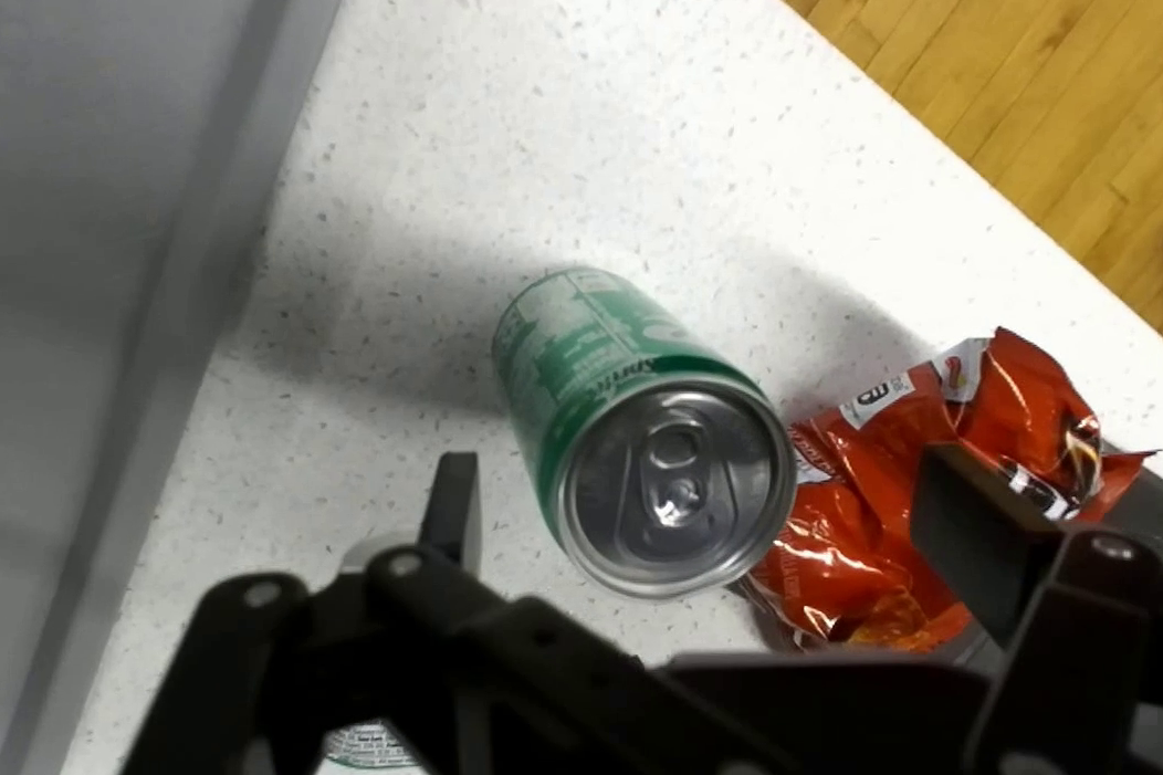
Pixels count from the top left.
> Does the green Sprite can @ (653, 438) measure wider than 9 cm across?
no
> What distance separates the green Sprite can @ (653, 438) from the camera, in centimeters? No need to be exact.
17 cm
